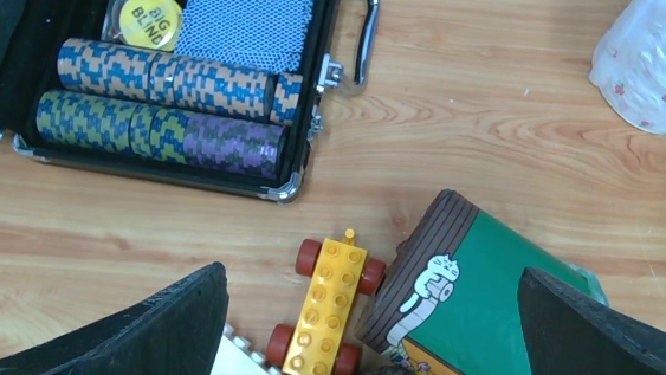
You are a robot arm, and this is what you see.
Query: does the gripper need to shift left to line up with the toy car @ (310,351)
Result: yes
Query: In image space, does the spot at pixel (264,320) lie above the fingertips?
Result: no
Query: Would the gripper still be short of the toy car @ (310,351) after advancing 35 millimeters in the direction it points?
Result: yes
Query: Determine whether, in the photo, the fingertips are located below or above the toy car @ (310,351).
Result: above
